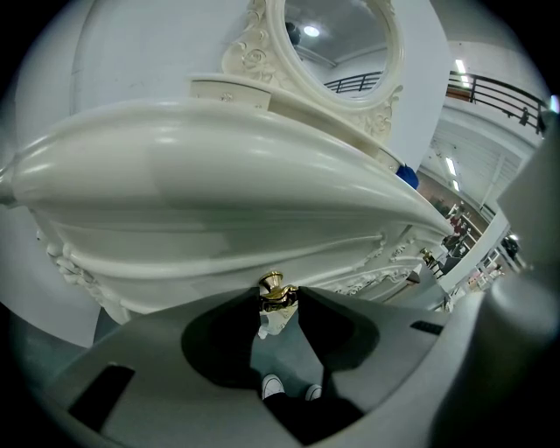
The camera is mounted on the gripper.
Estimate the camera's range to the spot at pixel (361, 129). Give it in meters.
Depth: 0.387 m.

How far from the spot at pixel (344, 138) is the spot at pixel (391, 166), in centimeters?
21.8 cm or so.

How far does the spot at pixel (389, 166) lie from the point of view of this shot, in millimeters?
Looks like 383 mm.

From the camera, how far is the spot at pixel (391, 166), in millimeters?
The depth is 383 mm.

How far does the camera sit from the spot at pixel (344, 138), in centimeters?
It's 36.2 cm away.

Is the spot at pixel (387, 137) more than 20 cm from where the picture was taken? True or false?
true

